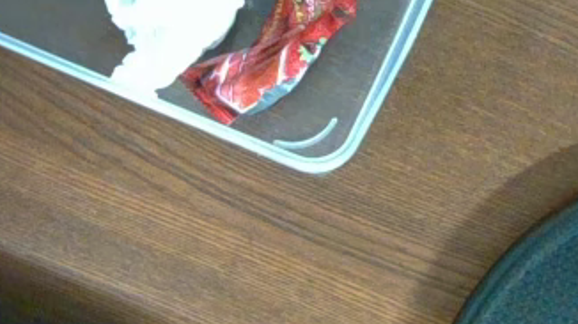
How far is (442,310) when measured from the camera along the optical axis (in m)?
0.309

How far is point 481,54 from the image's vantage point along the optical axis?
332 millimetres

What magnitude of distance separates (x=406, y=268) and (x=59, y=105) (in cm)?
21.8

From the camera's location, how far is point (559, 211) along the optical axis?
1.004 ft

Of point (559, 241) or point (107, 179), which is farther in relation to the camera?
point (107, 179)

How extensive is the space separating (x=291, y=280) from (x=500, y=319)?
0.116 m

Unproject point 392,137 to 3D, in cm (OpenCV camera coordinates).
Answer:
(6.0, -1.4, 32.8)

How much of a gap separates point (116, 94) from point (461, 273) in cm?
22.1

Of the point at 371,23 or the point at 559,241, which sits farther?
the point at 371,23

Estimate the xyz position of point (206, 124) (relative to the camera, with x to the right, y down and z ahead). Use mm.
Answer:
(-45, -21, 336)

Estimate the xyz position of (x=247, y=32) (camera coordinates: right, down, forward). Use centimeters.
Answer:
(-2.3, -7.5, 34.3)

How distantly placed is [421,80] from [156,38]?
0.149m

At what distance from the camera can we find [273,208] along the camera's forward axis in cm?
32.8

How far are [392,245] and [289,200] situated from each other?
0.206 feet

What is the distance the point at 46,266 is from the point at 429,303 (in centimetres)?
21.0

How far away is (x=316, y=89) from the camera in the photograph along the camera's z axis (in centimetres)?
33.5

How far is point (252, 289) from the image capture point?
1.053ft

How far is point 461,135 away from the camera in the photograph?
0.325 metres

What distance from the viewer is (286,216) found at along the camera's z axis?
326 millimetres

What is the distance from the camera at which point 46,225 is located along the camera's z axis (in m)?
0.337
